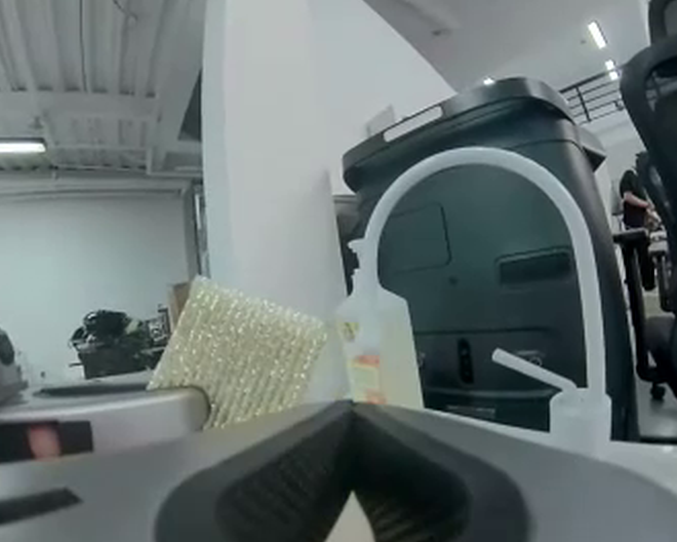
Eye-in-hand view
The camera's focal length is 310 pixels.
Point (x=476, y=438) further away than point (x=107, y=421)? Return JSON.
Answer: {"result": false}
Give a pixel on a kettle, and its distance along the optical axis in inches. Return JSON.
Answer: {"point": null, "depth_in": null}
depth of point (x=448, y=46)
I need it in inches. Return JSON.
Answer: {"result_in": 178.2}
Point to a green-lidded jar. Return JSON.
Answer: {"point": null}
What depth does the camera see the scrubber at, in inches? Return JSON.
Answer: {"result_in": 6.8}
